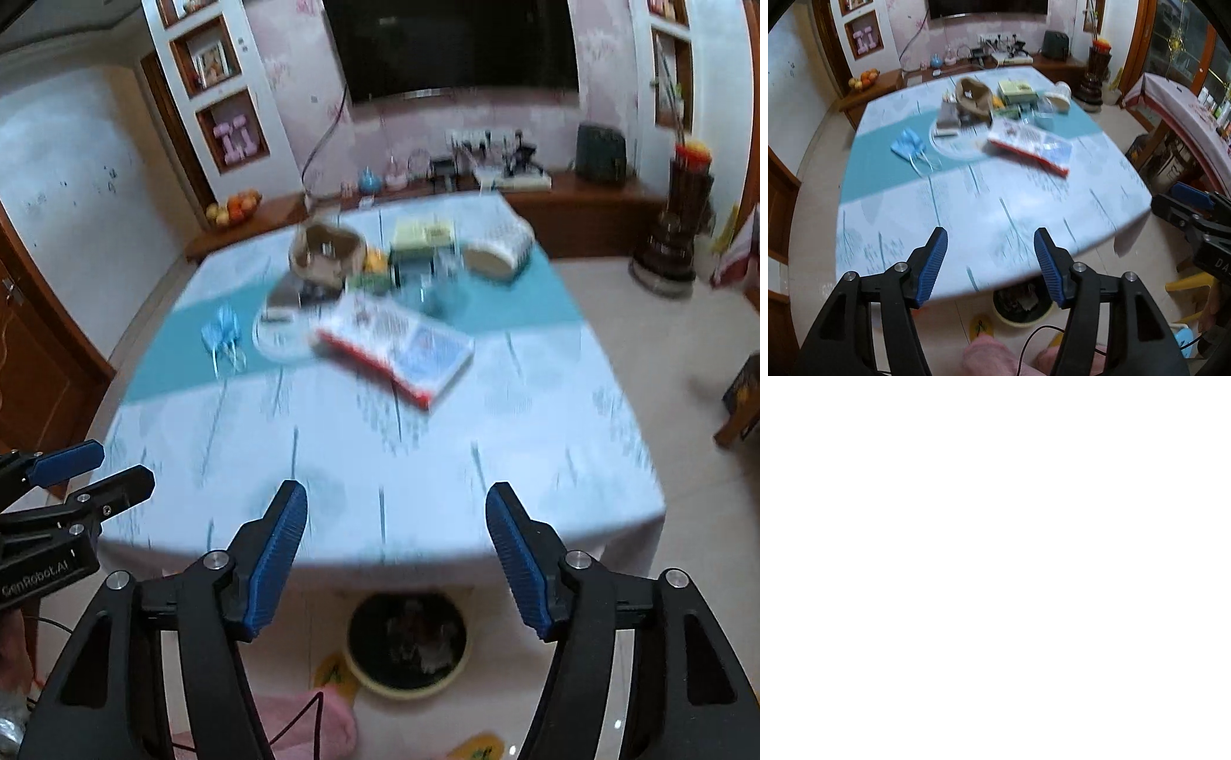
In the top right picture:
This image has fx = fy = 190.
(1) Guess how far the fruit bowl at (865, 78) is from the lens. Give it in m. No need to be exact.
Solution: Close to 0.97 m.
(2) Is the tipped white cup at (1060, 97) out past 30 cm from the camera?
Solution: Yes
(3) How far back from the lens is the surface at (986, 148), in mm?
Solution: Roughly 377 mm from the viewpoint.
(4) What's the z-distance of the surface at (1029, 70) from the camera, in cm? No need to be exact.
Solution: Looks like 61 cm.
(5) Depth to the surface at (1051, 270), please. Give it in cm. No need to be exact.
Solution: Looks like 8 cm.
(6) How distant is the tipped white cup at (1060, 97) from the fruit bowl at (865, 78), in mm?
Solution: About 1432 mm, straight-line.
